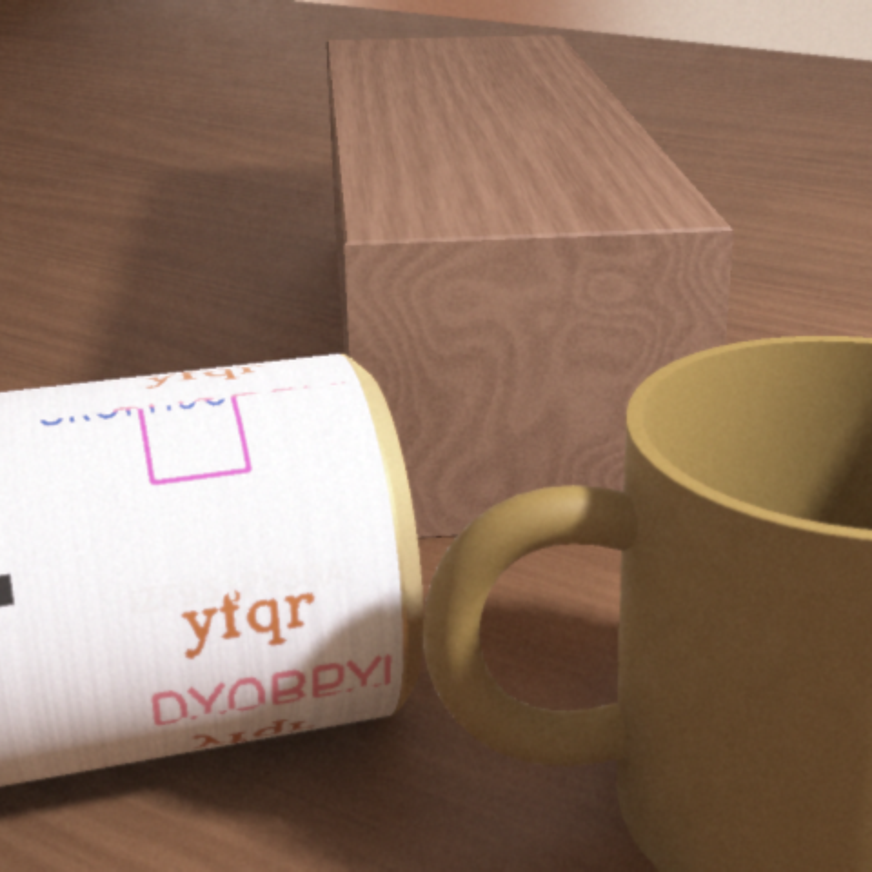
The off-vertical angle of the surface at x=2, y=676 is 5°.
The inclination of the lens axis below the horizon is 25°.
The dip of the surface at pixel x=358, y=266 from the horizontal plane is 90°.
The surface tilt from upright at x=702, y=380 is 0°.
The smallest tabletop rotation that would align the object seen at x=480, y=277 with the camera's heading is 4°.
